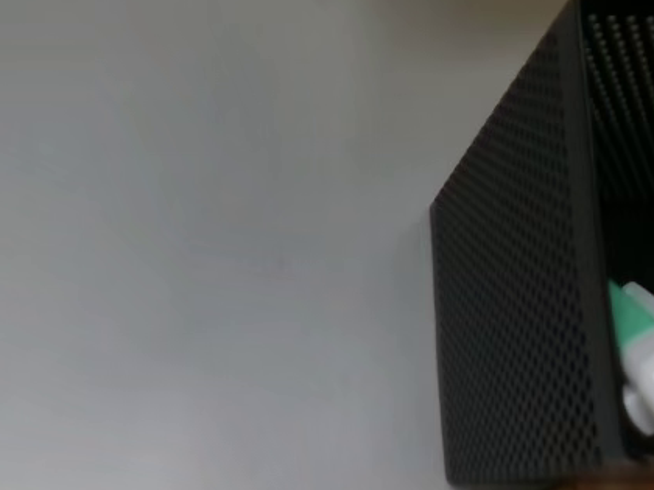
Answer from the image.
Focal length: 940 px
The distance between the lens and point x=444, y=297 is 23.4 centimetres.
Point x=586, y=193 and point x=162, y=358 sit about 12.5 centimetres from each other.
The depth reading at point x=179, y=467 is 22.7 centimetres.
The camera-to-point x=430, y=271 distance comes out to 24.8 centimetres.
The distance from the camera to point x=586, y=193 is 14.4 centimetres.
